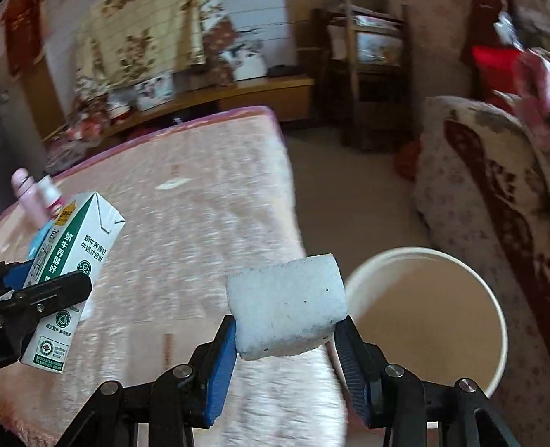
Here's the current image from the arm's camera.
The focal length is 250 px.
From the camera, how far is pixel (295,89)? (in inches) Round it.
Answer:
The camera is separated from pixel (295,89) by 52 inches.
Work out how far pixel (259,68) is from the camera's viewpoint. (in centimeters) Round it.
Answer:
Seen from the camera, pixel (259,68) lies at a depth of 145 centimeters.
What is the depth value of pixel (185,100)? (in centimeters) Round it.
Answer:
The depth of pixel (185,100) is 134 centimeters.
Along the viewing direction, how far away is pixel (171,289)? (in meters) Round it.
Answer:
Pixel (171,289) is at a depth of 0.26 meters.
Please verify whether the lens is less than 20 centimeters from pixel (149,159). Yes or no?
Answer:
no
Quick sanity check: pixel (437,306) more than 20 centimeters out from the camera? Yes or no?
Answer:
yes
